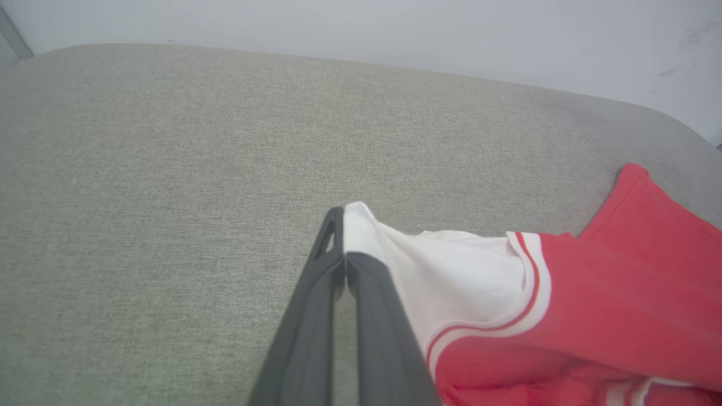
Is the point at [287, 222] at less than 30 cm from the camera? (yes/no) yes
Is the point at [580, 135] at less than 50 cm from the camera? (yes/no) yes
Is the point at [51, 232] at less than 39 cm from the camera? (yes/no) yes
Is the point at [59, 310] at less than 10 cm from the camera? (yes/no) no
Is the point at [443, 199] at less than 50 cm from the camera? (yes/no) yes
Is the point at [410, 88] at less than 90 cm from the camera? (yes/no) yes
